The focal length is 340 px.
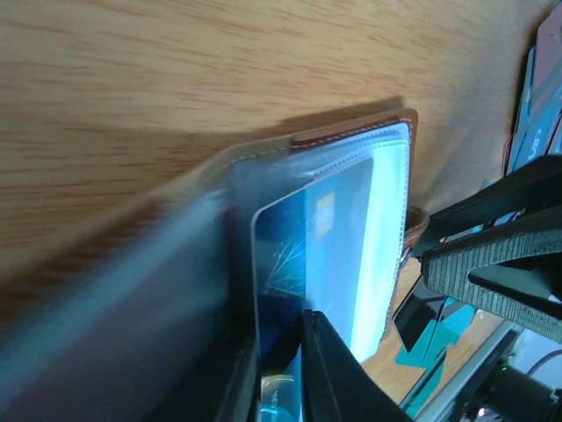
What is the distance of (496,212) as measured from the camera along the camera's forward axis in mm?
150

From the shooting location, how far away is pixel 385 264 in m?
0.116

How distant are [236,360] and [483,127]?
176 mm

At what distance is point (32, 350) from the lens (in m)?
0.064

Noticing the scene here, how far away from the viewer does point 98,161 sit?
0.062m

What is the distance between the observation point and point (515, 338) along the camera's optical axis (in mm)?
477

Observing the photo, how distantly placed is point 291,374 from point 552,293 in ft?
0.456

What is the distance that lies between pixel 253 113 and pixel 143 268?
1.67 inches

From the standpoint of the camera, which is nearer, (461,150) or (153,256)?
(153,256)

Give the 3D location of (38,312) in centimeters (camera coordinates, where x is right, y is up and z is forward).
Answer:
(-4.4, -1.9, 6.3)

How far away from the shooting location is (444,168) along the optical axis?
163mm

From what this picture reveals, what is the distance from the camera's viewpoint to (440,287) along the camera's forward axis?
0.134m

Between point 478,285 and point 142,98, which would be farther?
point 478,285

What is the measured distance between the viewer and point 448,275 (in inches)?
5.15

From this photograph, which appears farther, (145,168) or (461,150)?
(461,150)

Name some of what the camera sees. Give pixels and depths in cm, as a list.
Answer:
- blue credit card [299,237]: 8.5 cm

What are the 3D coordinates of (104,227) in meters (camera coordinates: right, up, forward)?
(-0.034, -0.004, 0.066)
